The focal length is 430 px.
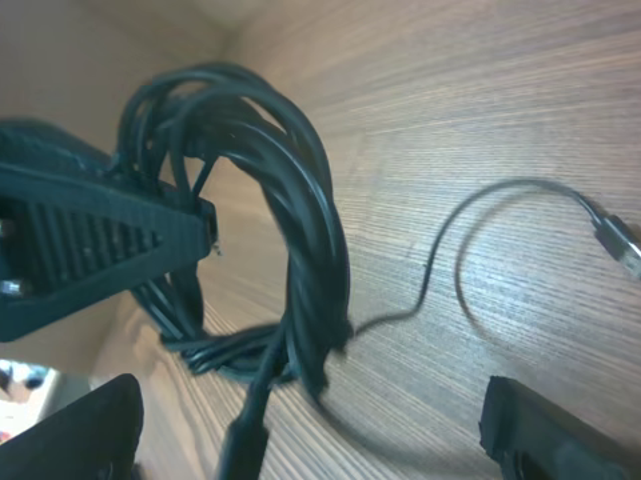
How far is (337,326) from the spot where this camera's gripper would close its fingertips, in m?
0.050

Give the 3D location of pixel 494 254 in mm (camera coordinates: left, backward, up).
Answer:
(-102, -254, -8)

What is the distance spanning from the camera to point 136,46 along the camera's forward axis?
32.43 inches

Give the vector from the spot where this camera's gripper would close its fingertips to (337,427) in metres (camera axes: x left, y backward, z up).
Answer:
(-0.012, -0.210, -0.098)

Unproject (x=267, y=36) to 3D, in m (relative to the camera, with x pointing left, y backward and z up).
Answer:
(0.086, -0.703, 0.332)

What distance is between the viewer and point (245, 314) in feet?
1.507

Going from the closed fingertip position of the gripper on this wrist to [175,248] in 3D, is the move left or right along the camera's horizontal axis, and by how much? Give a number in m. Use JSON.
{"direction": "left", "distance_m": 0.046}

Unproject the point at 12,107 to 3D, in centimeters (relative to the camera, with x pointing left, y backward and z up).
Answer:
(53.4, -74.2, 23.1)

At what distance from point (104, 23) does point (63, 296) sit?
33.13 inches

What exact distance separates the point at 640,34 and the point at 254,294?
0.372 meters

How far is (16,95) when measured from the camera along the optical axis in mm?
742

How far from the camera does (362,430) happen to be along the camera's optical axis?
0.939 feet

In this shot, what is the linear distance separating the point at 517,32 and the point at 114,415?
0.327 metres

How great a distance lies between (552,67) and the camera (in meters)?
0.265

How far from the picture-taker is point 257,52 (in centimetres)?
71.1

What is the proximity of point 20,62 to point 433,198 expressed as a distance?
2.592 ft

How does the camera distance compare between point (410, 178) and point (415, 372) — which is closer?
point (415, 372)

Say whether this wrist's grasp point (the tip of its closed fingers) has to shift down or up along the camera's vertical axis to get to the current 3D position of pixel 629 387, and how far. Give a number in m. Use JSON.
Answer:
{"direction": "down", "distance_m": 0.028}

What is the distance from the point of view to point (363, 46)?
0.451 meters

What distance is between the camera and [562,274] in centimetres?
22.0

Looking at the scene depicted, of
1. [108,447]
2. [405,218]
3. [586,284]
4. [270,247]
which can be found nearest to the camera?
[108,447]

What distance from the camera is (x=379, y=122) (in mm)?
385

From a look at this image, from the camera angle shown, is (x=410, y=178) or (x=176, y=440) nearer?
(x=410, y=178)

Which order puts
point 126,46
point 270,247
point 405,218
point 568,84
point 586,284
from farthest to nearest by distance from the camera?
point 126,46, point 270,247, point 405,218, point 568,84, point 586,284

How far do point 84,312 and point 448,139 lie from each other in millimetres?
808

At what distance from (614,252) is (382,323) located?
0.148m

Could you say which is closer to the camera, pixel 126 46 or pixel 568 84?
pixel 568 84
